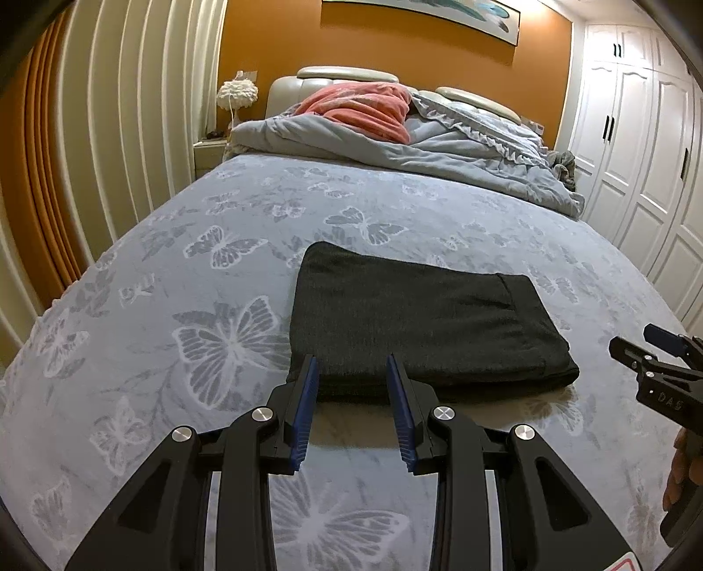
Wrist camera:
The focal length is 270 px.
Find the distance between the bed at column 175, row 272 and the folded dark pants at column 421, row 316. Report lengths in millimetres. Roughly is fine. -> Approx. 322 millimetres
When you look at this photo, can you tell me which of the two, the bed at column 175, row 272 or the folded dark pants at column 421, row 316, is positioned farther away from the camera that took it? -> The bed
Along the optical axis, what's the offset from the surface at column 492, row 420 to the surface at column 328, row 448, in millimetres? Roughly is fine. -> Approx. -29 millimetres
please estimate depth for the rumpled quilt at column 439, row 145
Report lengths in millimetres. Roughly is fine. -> Approx. 1045 millimetres
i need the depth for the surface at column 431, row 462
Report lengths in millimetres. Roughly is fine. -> Approx. 65 millimetres
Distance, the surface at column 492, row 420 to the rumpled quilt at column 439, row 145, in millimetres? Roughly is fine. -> Approx. 1176 millimetres
